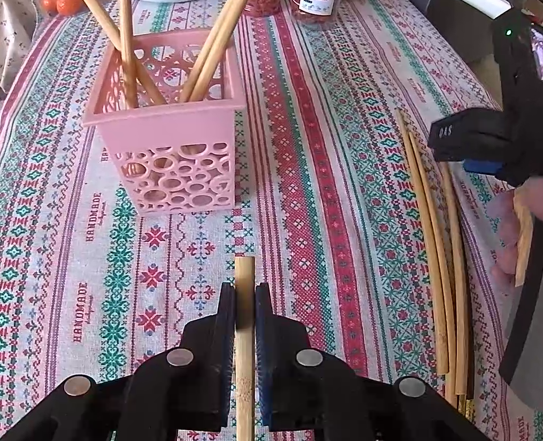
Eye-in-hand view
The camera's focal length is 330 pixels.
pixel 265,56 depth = 320 mm
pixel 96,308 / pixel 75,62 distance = 281 mm
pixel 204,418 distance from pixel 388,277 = 185 mm
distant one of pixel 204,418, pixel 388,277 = pixel 388,277
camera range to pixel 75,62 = 294 mm
